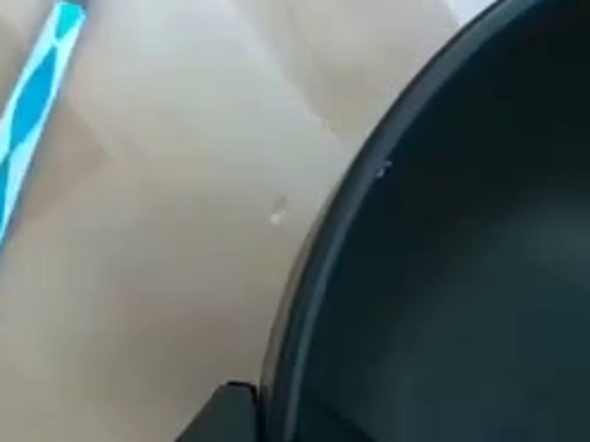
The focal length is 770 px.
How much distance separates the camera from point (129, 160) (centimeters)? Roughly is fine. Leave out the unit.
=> 18
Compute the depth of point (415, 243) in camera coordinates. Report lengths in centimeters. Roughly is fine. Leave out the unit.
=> 13
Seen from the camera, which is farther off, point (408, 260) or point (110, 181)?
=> point (110, 181)
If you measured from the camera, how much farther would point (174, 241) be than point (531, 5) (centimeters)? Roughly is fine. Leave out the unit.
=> 7
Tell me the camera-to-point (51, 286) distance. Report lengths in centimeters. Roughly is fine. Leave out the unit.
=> 17
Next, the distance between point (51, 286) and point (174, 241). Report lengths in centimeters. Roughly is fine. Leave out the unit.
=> 3
